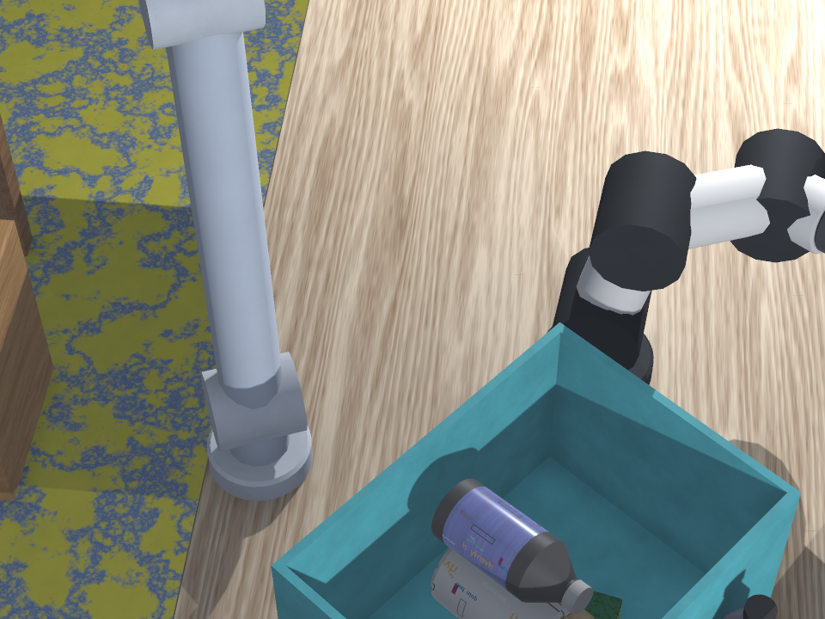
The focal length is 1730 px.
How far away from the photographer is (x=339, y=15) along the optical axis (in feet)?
7.909

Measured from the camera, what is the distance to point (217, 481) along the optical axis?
74.62 inches

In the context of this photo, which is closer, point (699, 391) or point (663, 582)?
point (663, 582)

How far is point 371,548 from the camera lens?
170.3 cm

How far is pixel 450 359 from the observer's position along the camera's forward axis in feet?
6.609

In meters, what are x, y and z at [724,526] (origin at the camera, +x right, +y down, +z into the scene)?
(0.314, 0.218, 1.741)

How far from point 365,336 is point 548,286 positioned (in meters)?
0.232

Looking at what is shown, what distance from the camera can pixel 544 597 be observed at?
5.281ft

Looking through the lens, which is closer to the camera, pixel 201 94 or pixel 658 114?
pixel 201 94

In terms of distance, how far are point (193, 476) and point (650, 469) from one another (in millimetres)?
1350

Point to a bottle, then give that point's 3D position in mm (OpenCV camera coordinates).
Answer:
(509, 547), at (90, 221, 1615)

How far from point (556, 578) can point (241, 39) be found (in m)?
0.568

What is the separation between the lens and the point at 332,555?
5.394 ft

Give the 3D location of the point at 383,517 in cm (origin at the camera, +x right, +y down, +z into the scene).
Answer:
(-2.8, 20.2, 168.4)

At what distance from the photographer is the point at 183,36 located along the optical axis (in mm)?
1421

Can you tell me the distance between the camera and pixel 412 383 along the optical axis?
199.2 centimetres

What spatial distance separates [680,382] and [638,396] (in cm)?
28.4

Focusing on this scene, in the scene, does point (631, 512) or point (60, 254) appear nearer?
point (631, 512)
